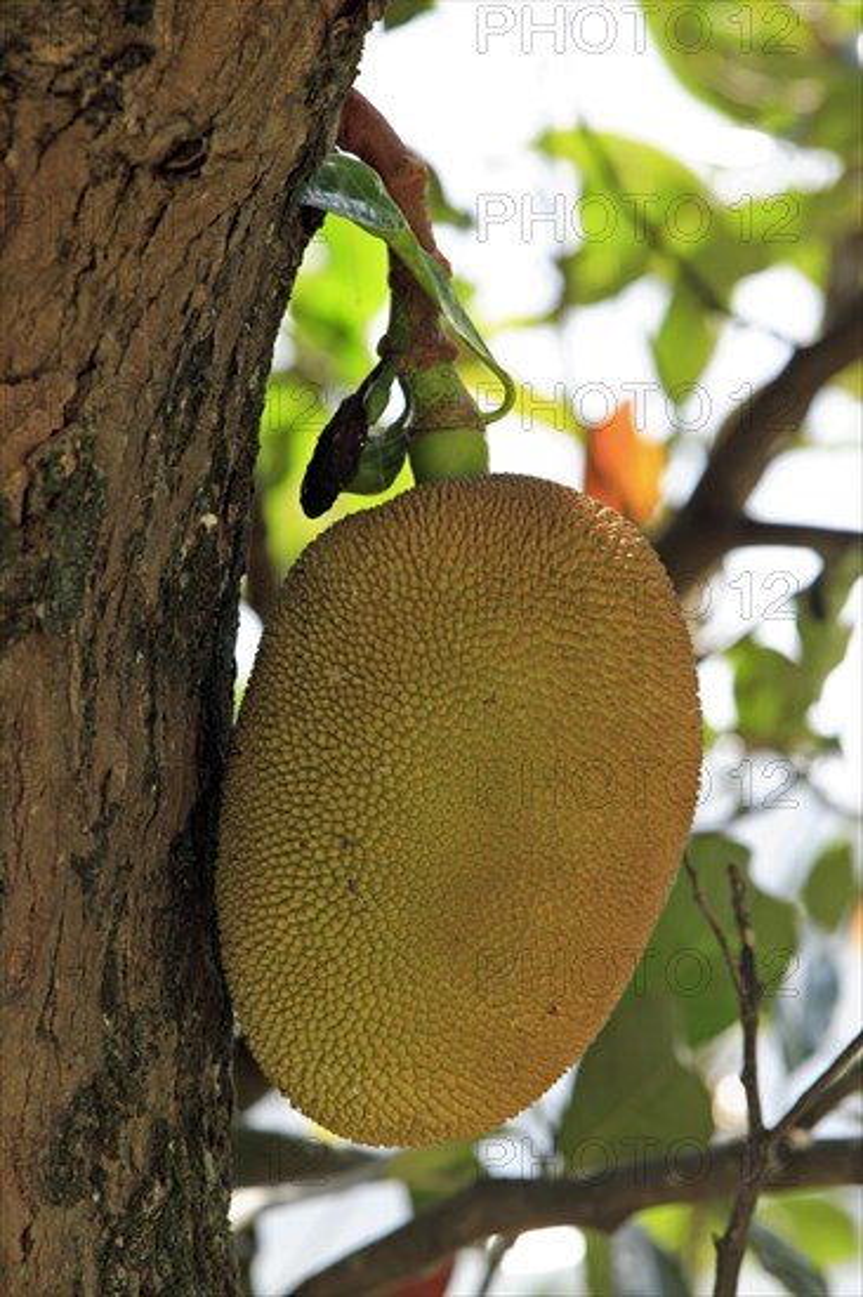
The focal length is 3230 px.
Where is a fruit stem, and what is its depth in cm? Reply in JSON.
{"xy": [418, 312], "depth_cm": 189.9}
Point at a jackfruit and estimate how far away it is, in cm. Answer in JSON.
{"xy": [453, 805], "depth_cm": 170.1}
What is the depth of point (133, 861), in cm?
166.2
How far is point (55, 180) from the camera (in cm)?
150.5
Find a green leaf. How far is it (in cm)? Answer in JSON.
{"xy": [399, 236], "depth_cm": 176.7}
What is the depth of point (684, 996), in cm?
246.4
